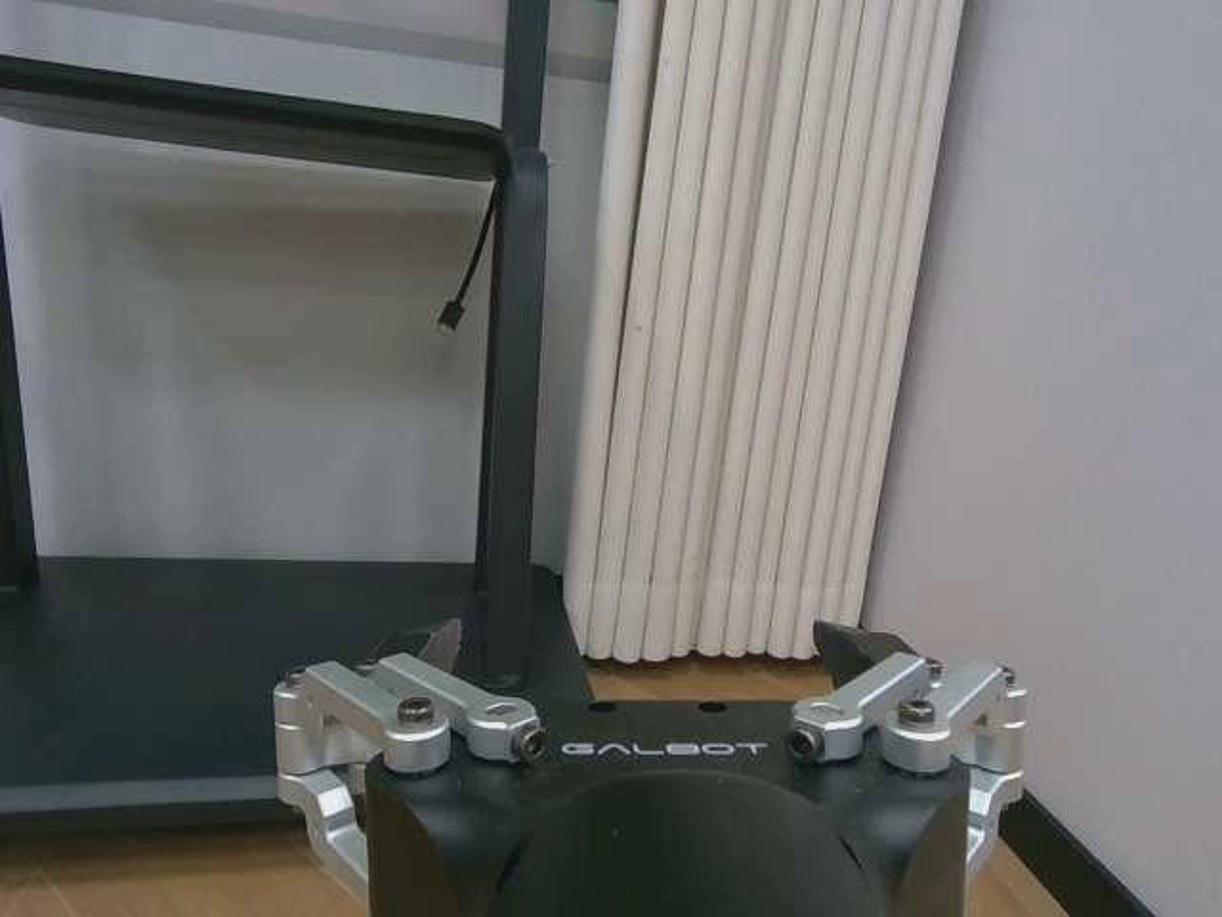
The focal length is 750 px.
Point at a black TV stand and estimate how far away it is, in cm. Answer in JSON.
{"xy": [501, 344], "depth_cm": 68.0}
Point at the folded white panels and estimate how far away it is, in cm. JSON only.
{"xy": [764, 325], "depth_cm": 83.6}
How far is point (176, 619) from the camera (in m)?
0.768
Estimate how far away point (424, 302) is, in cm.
90.9
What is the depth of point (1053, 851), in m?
0.659
